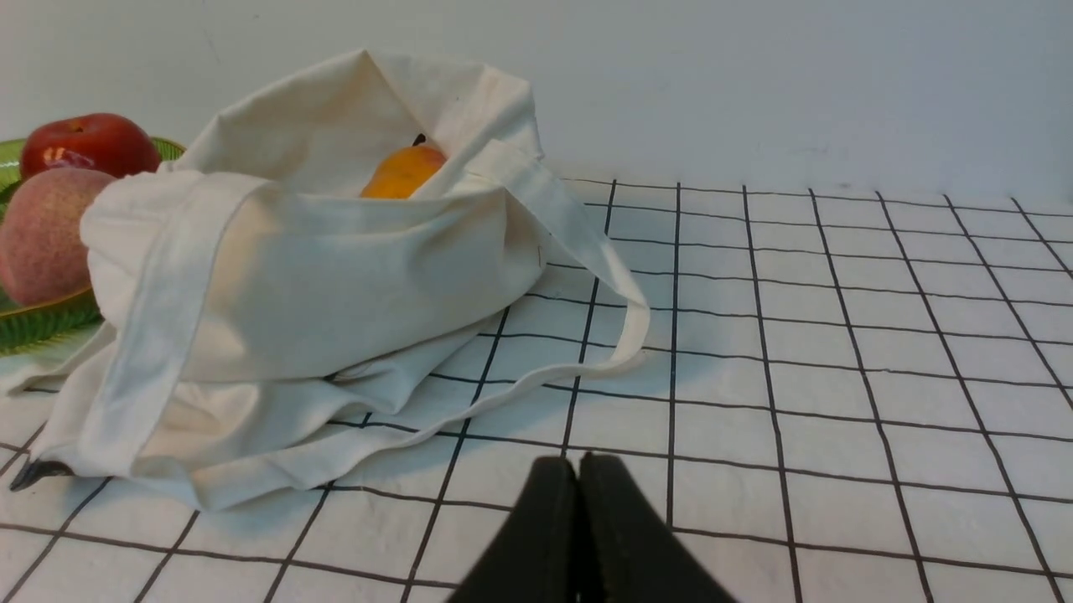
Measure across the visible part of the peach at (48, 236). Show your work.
True size ≈ 7.4 cm
Edge pixels: (32, 305), (66, 168)
Size in pixels = √((66 − 32)² + (305 − 168)²) = 141 px
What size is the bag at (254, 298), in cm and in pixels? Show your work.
True size ≈ 25.9 cm
Edge pixels: (68, 369), (561, 182)
Size in pixels = √((561 − 68)² + (369 − 182)²) = 527 px
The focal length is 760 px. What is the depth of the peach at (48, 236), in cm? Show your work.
Depth = focal length × true size / size in pixels = 760 × 7.4 / 141 = 39.9 cm
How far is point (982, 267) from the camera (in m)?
0.49
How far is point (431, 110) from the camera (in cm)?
44.6
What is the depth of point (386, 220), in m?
0.32
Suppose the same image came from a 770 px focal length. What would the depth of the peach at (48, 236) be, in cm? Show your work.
Depth = focal length × true size / size in pixels = 770 × 7.4 / 141 = 40.4 cm
